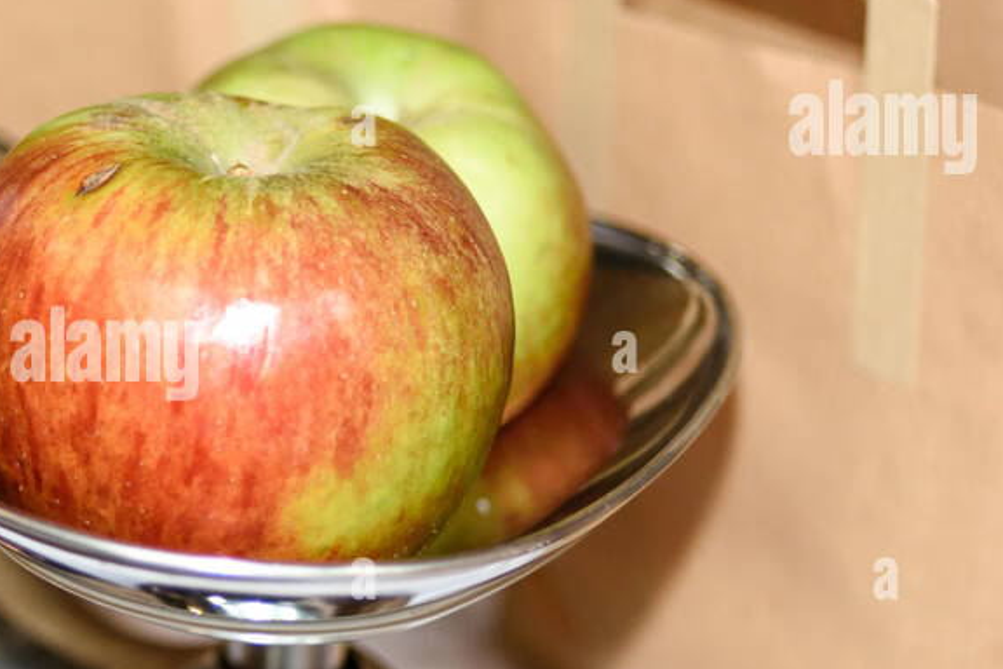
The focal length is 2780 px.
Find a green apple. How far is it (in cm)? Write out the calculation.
Pixel: (464, 143)
Endpoints: (323, 25), (585, 288)
Size in pixels = sqrt((585 - 323)**2 + (288 - 25)**2) = 371 px
Physical size ~ 7.5 cm
Depth = focal length * physical size / size in pixels = 2780 * 7.5 / 371 = 56.2 cm
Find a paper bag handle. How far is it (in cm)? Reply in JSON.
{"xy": [880, 68], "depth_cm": 59.0}
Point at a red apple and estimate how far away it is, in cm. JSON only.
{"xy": [232, 330], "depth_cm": 47.9}
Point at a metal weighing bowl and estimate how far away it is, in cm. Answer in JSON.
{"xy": [331, 589], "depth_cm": 46.9}
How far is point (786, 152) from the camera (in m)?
0.62
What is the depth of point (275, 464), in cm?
48.6
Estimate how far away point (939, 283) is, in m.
0.60
